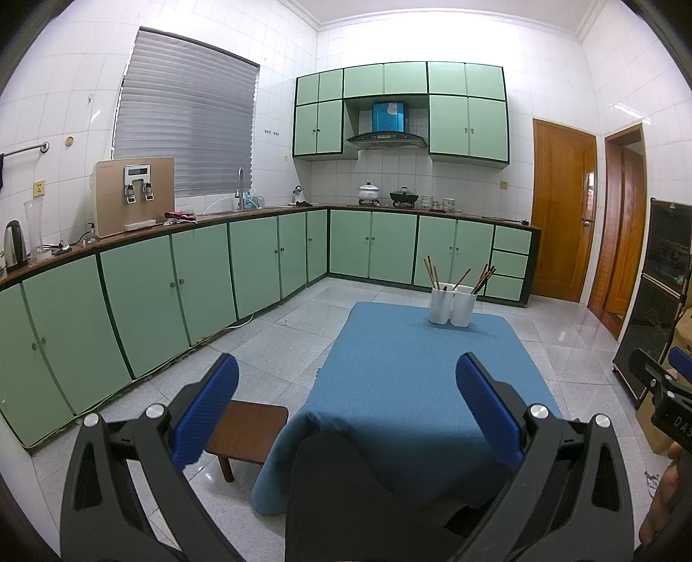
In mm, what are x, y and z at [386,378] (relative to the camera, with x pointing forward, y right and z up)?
(586, 90, -220)

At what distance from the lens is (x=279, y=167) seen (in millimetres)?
2670

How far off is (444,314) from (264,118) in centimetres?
257.9

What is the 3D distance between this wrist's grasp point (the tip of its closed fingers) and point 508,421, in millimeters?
84

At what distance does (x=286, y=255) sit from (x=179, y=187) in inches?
41.56

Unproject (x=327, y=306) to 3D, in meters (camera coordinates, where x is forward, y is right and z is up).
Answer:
(2.202, -0.169, -0.193)

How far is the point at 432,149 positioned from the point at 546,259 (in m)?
1.76

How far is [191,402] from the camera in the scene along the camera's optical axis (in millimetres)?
73

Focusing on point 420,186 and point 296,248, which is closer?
point 296,248

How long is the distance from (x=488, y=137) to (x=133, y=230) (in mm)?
2825

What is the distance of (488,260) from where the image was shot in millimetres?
2219

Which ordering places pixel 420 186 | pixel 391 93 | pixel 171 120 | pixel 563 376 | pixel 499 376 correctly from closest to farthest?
pixel 499 376 → pixel 563 376 → pixel 171 120 → pixel 391 93 → pixel 420 186

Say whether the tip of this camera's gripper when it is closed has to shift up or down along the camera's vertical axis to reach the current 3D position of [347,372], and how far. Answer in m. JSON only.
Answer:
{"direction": "down", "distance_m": 0.177}

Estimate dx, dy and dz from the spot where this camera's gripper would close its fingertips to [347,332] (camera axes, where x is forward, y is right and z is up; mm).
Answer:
(662, 0, -112)

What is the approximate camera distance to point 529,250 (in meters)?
2.02

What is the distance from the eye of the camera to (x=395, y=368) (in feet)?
2.05

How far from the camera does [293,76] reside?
2.43 metres

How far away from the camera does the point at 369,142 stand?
249.8cm

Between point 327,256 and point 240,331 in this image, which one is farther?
point 327,256

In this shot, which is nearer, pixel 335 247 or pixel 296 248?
pixel 296 248

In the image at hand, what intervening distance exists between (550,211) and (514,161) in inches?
26.82

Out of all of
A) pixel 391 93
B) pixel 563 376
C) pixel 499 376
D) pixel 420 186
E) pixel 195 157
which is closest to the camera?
pixel 499 376

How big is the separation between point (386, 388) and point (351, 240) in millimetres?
2282

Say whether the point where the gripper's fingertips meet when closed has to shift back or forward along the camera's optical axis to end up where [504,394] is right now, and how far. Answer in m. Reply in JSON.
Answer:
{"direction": "back", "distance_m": 0.054}

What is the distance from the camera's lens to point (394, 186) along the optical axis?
2.89 metres

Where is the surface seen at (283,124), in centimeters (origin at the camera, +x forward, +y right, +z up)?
(253.3, -71.2, 177.5)

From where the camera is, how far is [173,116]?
4.473ft
